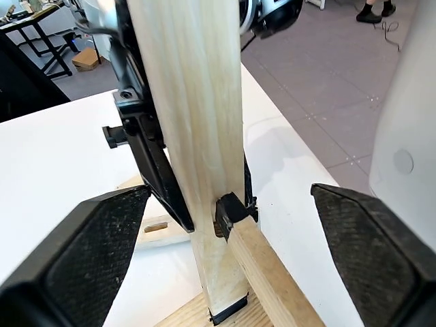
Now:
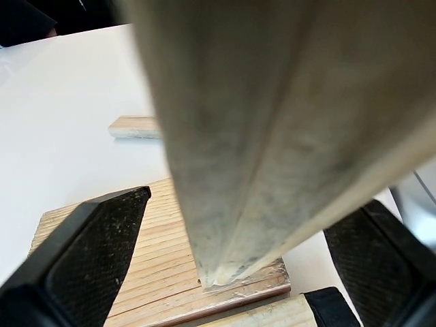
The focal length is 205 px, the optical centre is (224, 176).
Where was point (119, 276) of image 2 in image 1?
on the gripper
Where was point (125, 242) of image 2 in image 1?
on the gripper
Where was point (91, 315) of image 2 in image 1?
on the gripper
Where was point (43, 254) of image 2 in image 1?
on the gripper
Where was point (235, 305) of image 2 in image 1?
out of view
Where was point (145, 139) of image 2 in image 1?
hidden
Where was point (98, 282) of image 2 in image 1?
on the gripper
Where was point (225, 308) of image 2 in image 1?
out of view
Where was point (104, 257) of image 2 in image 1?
on the gripper
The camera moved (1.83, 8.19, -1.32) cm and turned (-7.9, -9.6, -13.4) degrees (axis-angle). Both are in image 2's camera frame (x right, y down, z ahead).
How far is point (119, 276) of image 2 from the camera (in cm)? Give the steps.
Same point in image 1: it moves with the camera, so can't triangulate
Depth ≈ 7.3 cm
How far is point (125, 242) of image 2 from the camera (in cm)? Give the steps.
Same point in image 1: it moves with the camera, so can't triangulate
Depth ≈ 7.8 cm
